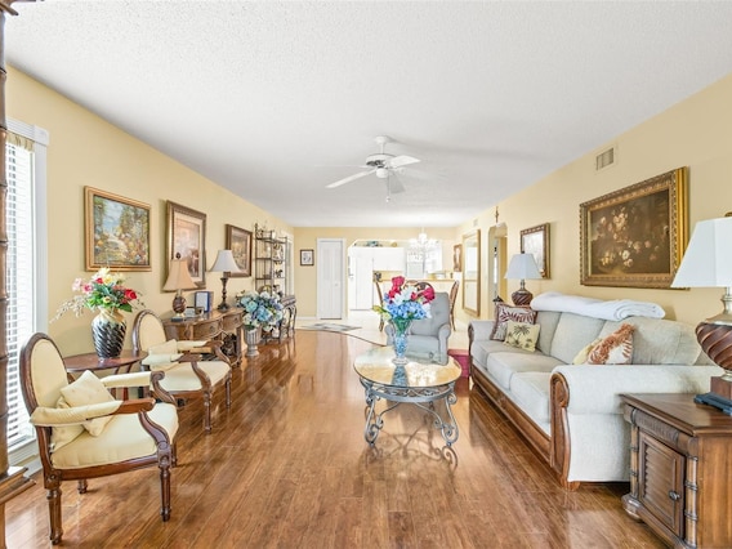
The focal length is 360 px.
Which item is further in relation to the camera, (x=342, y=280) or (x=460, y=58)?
(x=342, y=280)

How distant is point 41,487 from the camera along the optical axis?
2240 millimetres

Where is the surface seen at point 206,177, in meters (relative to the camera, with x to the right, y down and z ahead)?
(-2.04, -1.25, 4.73)

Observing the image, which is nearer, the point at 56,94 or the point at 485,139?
the point at 56,94

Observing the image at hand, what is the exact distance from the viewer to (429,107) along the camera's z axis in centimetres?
266

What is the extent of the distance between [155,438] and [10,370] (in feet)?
4.19

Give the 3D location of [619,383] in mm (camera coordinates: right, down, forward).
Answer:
(1449, 621, 2026)

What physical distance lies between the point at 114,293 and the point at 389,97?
2.39 m

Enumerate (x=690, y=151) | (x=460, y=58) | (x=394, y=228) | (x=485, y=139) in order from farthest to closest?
(x=394, y=228)
(x=485, y=139)
(x=690, y=151)
(x=460, y=58)

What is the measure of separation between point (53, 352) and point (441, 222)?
762 centimetres

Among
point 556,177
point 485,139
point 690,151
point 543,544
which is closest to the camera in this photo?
point 543,544

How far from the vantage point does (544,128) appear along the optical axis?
3.04 metres

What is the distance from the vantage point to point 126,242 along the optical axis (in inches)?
129

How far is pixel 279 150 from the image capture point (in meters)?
3.64

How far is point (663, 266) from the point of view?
2.73 meters

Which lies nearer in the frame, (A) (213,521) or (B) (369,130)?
(A) (213,521)

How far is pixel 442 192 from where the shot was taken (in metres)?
5.42

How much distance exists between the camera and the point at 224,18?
1.79 metres

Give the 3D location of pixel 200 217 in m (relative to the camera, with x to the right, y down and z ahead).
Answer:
(-2.05, -0.71, 4.56)

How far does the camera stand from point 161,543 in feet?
5.77

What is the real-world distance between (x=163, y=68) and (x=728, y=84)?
3508mm

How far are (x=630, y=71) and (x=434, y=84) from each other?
1.19m

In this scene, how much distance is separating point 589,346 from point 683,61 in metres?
1.88
